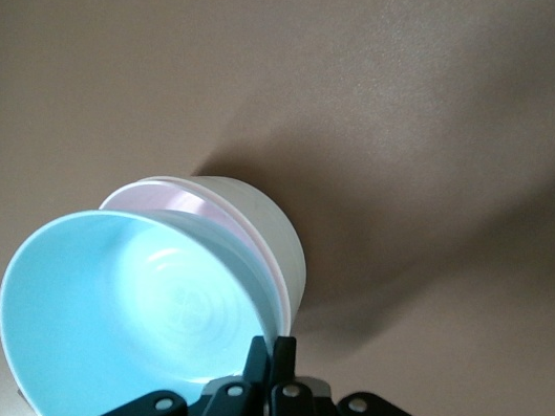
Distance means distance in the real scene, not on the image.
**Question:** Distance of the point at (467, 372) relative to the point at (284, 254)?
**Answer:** roughly 11.1 cm

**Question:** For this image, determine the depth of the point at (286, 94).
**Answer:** roughly 20.1 cm

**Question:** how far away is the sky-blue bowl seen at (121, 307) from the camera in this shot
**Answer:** roughly 20.4 cm

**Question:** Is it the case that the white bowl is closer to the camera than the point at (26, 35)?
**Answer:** yep

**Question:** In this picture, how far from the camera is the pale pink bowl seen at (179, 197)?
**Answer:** roughly 19.5 cm

